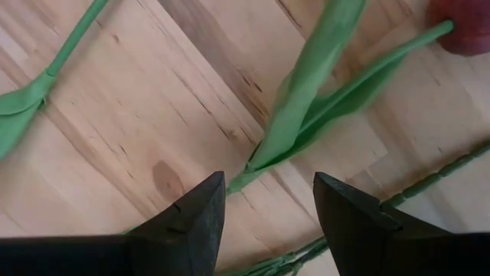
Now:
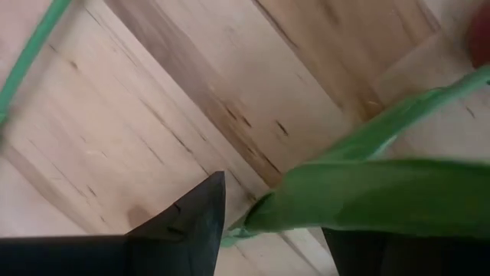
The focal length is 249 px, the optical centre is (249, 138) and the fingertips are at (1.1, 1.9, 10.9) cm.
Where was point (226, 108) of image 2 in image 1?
[242, 76]
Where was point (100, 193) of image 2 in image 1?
[129, 150]
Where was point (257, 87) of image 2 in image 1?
[268, 58]
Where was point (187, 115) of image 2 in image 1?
[209, 82]
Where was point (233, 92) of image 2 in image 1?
[249, 63]
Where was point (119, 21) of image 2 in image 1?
[158, 3]
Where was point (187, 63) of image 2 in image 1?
[212, 38]
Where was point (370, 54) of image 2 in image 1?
[359, 35]
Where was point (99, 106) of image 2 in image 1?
[135, 74]
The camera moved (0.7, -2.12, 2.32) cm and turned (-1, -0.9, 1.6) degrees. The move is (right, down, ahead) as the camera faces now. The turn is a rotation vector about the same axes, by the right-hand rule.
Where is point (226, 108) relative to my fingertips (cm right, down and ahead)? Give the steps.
Same point in image 1: (242, 76)
Lens distortion: small
With the camera's turn undone = (242, 76) rotated by (1, 0.9, -1.6) degrees = (244, 72)
Shift in y = 72 - 108 = -36 px
Pixels from centre = 72 - 138 = -66 px
Depth = (focal length * move down - pixels from centre * move ahead) / shift = (249 * (-2.12) - (-66) * 2.32) / (-36) = (-527.88 - (-153.12)) / (-36) = -374.76 / (-36) = 10.4 cm
Right of the camera = (x - centre x) * depth / focal length = (226 - 249) * 10.4 / 249 = -1.0 cm
Down from the camera = (y - centre y) * depth / focal length = (108 - 138) * 10.4 / 249 = -1.3 cm
Offset = (right, down, depth) - fingertips = (-1.0, -1.3, 10.4) - (1.1, 1.9, 10.9) = (-2.1, -3.2, -0.5) cm
Between the fingers? no
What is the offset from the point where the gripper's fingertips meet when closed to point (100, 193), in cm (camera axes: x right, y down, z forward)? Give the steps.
Same point in image 1: (129, 150)
Lens distortion: small
With the camera's turn undone = (129, 150) rotated by (1, 0.9, -1.6) degrees = (134, 149)
Shift in y = 149 - 193 = -44 px
Pixels from centre = 149 - 138 = 11 px
Depth = (focal length * move down - pixels from centre * move ahead) / shift = (249 * (-2.12) - 11 * 2.32) / (-44) = (-527.88 - 25.52) / (-44) = -553.4 / (-44) = 12.6 cm
Right of the camera = (x - centre x) * depth / focal length = (100 - 249) * 12.6 / 249 = -7.5 cm
Down from the camera = (y - centre y) * depth / focal length = (193 - 138) * 12.6 / 249 = 2.8 cm
Offset = (right, down, depth) - fingertips = (-7.5, 2.8, 12.6) - (1.1, 1.9, 10.9) = (-8.6, 0.9, 1.7) cm
Between the fingers? no
